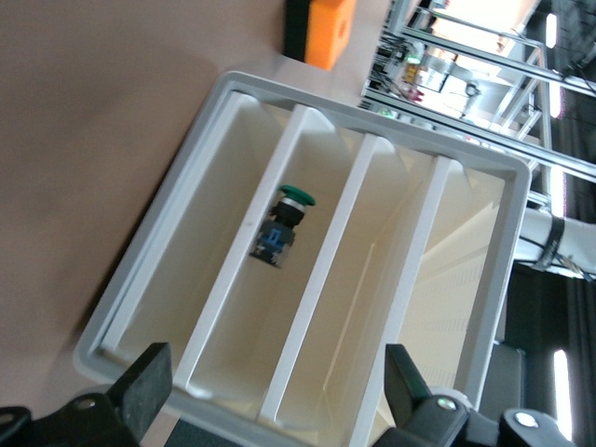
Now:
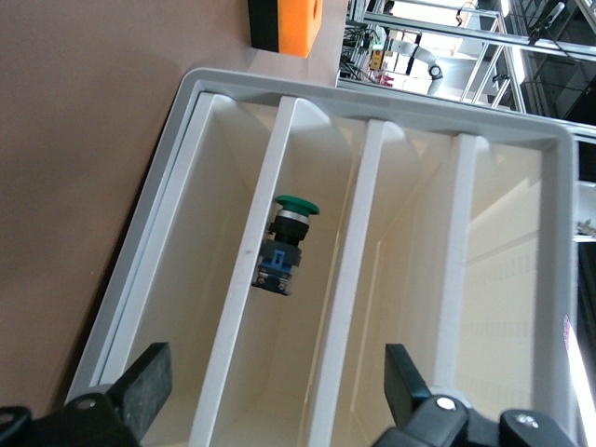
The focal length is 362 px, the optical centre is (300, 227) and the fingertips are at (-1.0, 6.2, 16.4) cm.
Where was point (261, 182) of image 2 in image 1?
[268, 171]
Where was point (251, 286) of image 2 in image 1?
[248, 255]
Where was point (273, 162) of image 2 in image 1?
[280, 156]
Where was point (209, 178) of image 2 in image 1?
[228, 162]
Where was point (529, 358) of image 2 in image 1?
[458, 348]
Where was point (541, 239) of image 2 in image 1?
[488, 253]
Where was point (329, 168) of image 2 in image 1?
[330, 168]
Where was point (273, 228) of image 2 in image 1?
[275, 211]
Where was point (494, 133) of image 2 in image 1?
[467, 159]
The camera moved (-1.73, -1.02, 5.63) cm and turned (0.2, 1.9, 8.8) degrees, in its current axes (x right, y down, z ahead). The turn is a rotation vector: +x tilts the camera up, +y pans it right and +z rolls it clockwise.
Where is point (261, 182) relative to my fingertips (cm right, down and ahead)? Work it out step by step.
Match in image 1: (268, 171)
Lens distortion: small
With the camera's turn undone = (268, 171) rotated by (-0.2, -1.9, -8.8) degrees = (248, 179)
Shift in x = 248 − 261 = -13 px
Pixels from centre = 248 − 300 = -52 px
Depth = (focal length × move right − pixels from centre × move ahead) / shift = (362 × (-1.73) − (-52) × 5.63) / (-13) = (-626.26 − (-292.76)) / (-13) = -333.5 / (-13) = 25.7 cm
Right of the camera = (x − centre x) × depth / focal length = (261 − 300) × 25.7 / 362 = -2.8 cm
Down from the camera = (y − centre y) × depth / focal length = (182 − 227) × 25.7 / 362 = -3.2 cm
Offset = (right, down, depth) − fingertips = (-2.8, -3.2, 25.7) − (-1.0, 6.2, 16.4) = (-1.8, -9.4, 9.3) cm
Between the fingers? no
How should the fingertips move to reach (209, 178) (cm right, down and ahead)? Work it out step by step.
Match in image 1: (228, 162)
Lens distortion: small
With the camera's turn undone = (228, 162) rotated by (-0.2, -1.9, -8.8) degrees = (206, 176)
Shift in x = 206 − 209 = -3 px, too small to triangulate
Depth ≈ 29.4 cm
Right of the camera = (x − centre x) × depth / focal length = (209 − 300) × 29.4 / 362 = -7.4 cm
Down from the camera = (y − centre y) × depth / focal length = (178 − 227) × 29.4 / 362 = -4.0 cm
Offset = (right, down, depth) − fingertips = (-7.4, -4.0, 29.4) − (-1.0, 6.2, 16.4) = (-6.4, -10.2, 13.0) cm
Between the fingers? no
